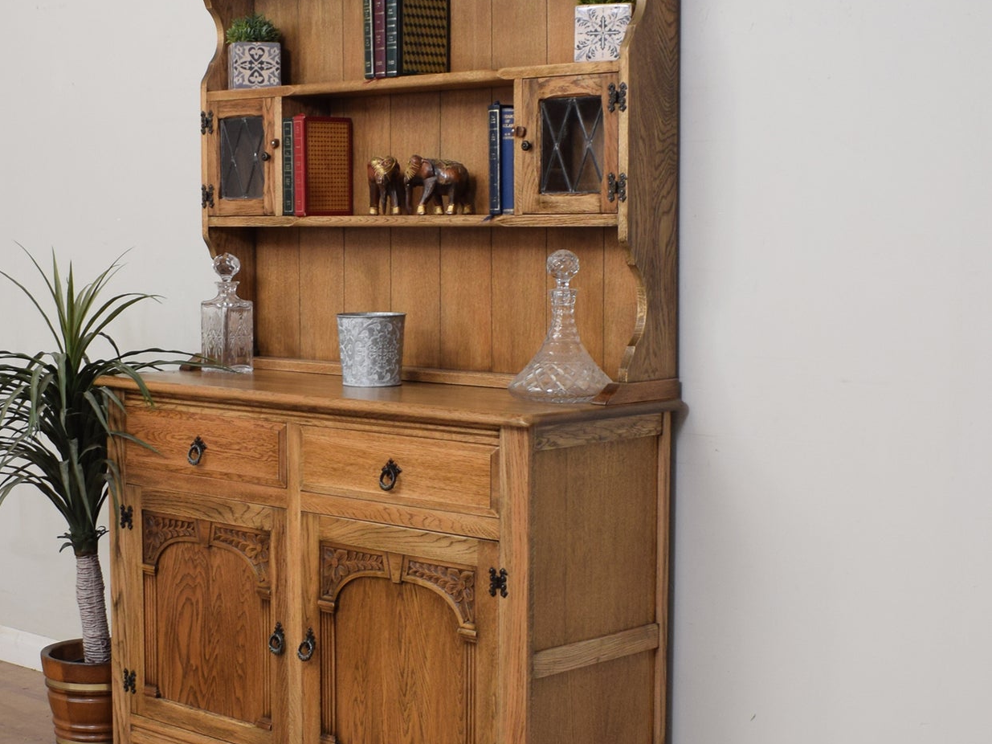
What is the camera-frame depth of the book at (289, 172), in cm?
356.6
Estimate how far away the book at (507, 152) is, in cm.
318.9
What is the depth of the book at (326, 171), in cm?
357.6
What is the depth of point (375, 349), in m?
3.320
